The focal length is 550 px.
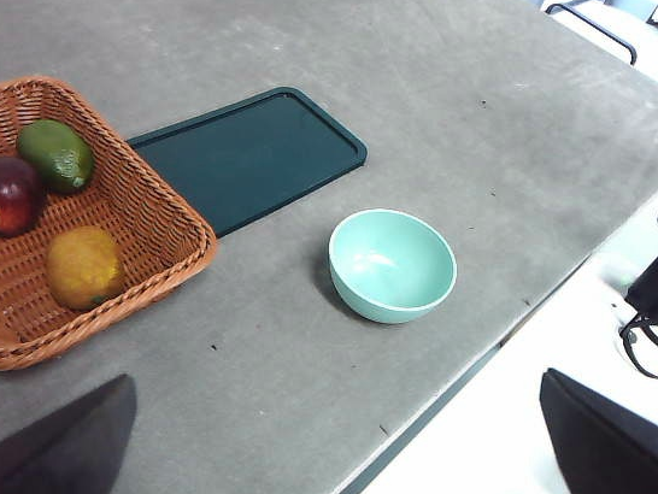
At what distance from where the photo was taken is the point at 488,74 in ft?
2.81

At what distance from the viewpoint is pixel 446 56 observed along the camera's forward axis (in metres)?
0.87

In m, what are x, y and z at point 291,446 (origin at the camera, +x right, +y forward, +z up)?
(-0.029, 0.424, -0.155)

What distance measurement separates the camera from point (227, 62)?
0.74 meters

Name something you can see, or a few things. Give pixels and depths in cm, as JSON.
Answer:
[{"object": "plate", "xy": [248, 157], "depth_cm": 62.7}, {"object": "dark purple fruit", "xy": [5, 195], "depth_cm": 45.6}, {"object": "mint-teal bowl", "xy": [392, 268], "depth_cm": 54.3}, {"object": "orange fruit", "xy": [84, 268], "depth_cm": 43.1}, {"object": "wicker basket", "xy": [152, 200], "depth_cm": 49.4}, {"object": "green fruit", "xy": [58, 153], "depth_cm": 49.8}]

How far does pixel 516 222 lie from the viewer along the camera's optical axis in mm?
644

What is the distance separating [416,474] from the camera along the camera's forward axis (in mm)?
432

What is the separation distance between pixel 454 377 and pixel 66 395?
32.1cm

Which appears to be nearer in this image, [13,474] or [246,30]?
[13,474]

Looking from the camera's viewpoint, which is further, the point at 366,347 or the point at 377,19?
the point at 377,19

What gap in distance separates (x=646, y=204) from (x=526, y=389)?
1.213ft

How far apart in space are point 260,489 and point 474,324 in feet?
0.84

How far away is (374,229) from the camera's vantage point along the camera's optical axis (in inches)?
20.94

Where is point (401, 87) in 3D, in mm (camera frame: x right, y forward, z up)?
(105, 787, 229)

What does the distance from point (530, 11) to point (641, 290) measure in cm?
67.0

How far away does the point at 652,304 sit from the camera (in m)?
0.56

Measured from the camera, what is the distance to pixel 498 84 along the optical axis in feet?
2.76

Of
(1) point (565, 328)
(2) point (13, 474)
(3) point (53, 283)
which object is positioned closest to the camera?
(2) point (13, 474)
